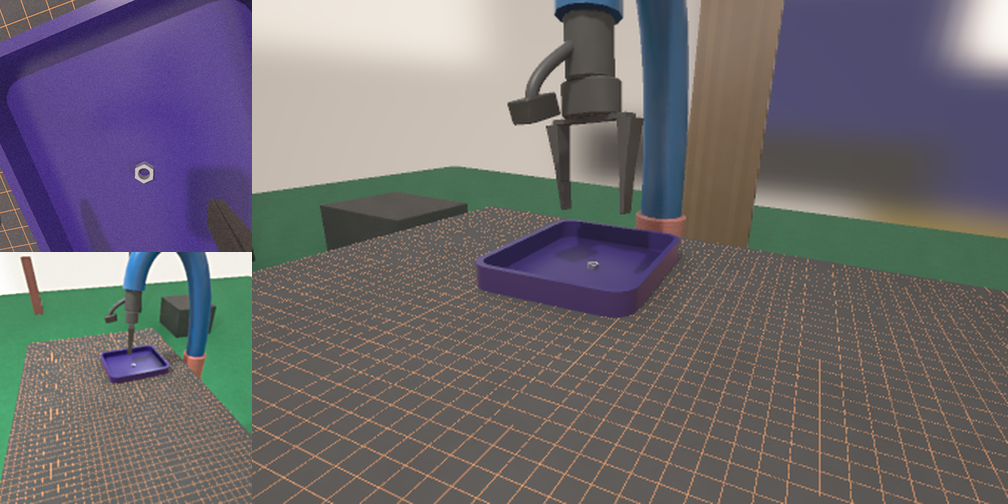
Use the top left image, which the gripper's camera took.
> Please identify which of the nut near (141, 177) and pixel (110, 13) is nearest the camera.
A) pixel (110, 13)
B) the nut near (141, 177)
A
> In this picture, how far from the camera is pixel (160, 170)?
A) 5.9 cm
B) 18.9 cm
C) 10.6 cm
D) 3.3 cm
B
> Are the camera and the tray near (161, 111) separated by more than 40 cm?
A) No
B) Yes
A
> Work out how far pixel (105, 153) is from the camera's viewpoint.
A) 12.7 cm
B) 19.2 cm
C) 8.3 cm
B
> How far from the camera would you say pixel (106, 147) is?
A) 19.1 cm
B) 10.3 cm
A
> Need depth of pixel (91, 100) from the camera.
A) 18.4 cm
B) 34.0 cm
A
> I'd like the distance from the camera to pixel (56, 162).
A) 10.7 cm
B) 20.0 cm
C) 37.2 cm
B
